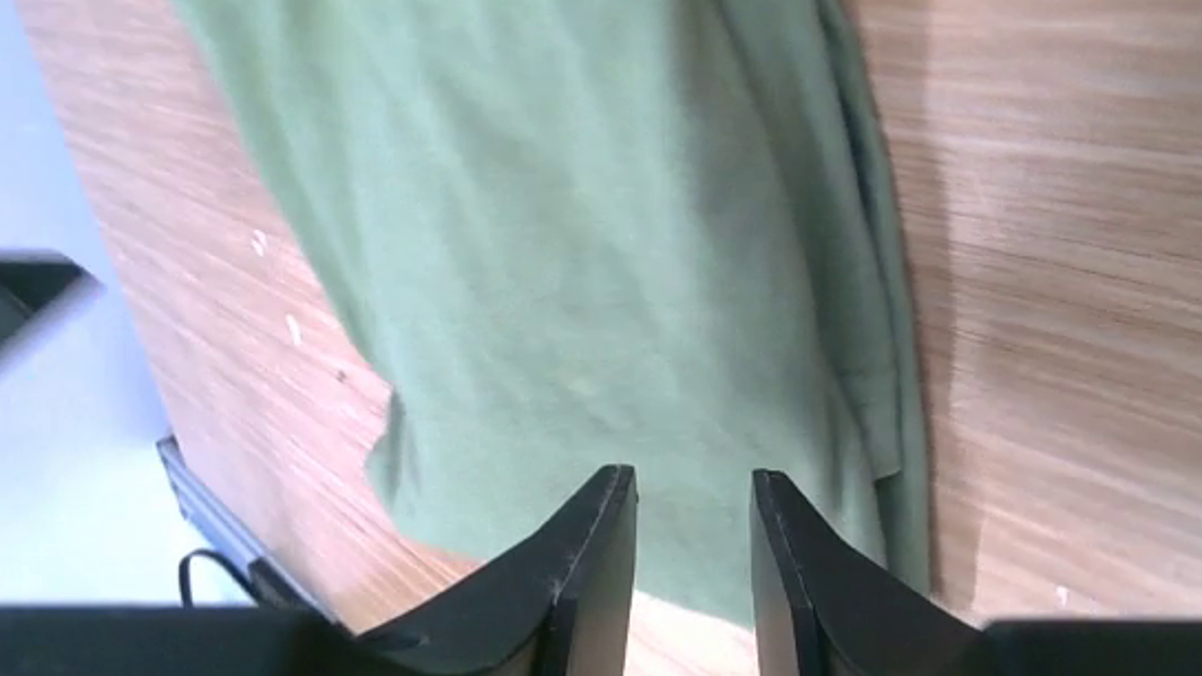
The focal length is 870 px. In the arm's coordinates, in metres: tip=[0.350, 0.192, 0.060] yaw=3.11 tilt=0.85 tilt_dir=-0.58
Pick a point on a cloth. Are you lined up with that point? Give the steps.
Cloth: at (551, 102)
Where the gripper would land, going straight down: (768, 438)
Error right in the picture ≈ -0.043 m
Error up in the picture ≈ 0.058 m
Picture right, in the arm's axes = (cos(yaw), sin(yaw)) = (cos(3.11), sin(3.11)) = (-1.000, 0.032)
Picture up, in the arm's axes = (-sin(yaw), cos(yaw)) = (-0.032, -1.000)
Move = error right * picture right + error up * picture up = -0.043 * (-1.000, 0.032) + 0.058 * (-0.032, -1.000) = (0.041, -0.059) m
Goal = tip + move = (0.350, 0.192) + (0.041, -0.059) = (0.391, 0.133) m
Length of the move = sqrt(0.041^2 + (-0.059)^2) = 0.072 m
Lined up (within 0.02 m)? 0.072 >= 0.02, so no
